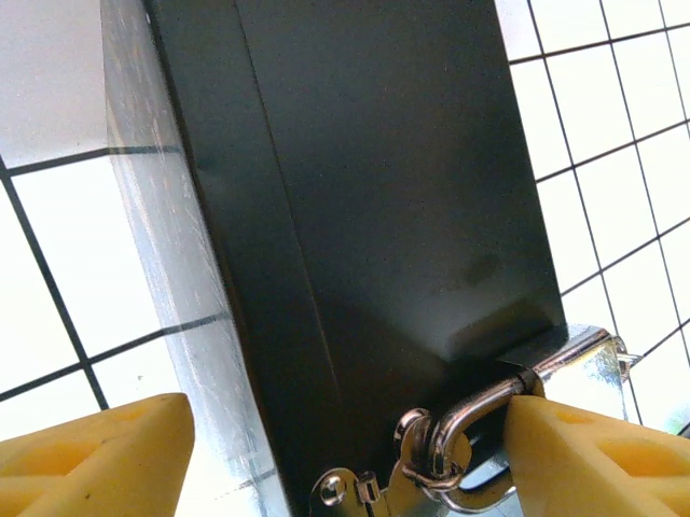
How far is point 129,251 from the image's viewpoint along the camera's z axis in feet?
0.740

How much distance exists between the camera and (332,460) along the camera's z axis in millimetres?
77

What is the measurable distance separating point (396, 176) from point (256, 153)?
0.030 meters

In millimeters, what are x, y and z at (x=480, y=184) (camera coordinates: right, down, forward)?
(33, -18, 101)

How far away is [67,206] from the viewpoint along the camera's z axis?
214 millimetres

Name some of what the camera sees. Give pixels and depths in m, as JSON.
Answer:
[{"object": "hasp", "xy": [345, 491], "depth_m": 0.078}]

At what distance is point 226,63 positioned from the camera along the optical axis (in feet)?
0.236

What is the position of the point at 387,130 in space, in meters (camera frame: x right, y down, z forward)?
(0.009, -0.027, 0.089)

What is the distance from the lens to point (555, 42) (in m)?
0.374

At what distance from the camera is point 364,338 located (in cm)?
8.2

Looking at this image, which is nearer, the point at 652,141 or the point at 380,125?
the point at 380,125

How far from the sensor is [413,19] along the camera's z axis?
9.3 centimetres

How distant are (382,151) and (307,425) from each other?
5.5 cm

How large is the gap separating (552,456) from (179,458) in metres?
0.072

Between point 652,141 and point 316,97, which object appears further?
point 652,141

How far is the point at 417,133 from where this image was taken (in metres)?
0.093

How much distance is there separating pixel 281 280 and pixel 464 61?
7.0 centimetres

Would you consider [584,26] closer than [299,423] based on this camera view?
No
